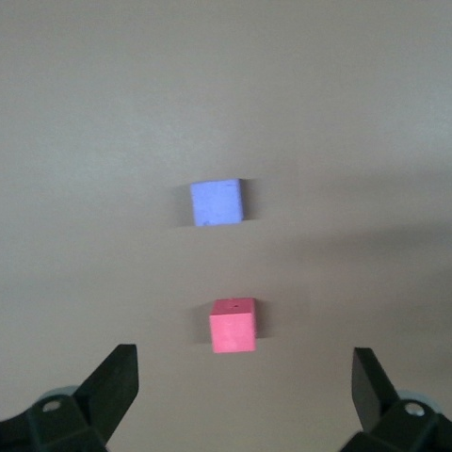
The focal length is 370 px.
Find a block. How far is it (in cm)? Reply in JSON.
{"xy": [233, 314], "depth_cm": 52.2}
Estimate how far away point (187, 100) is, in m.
0.524
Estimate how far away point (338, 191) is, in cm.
54.8
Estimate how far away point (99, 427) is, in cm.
12.1
